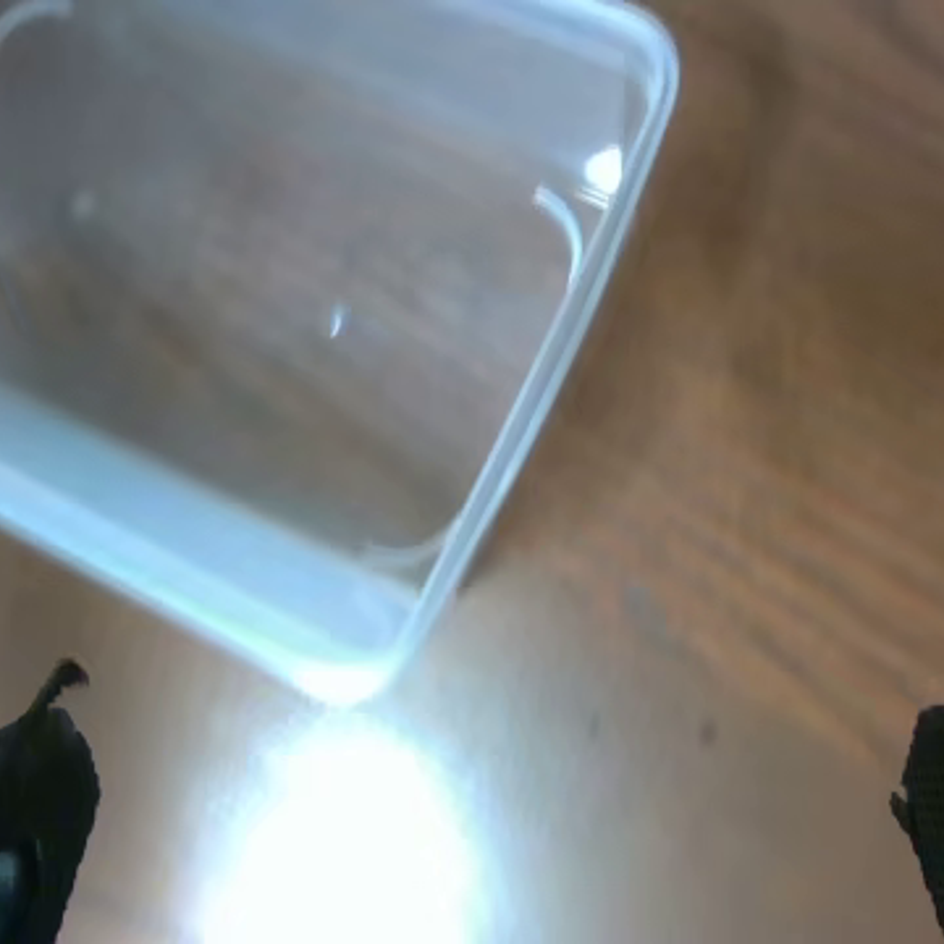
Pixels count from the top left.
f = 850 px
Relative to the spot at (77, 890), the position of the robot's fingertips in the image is higher.
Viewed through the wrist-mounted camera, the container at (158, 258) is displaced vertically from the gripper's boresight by 8 millimeters up.
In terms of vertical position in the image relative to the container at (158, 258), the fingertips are further down.
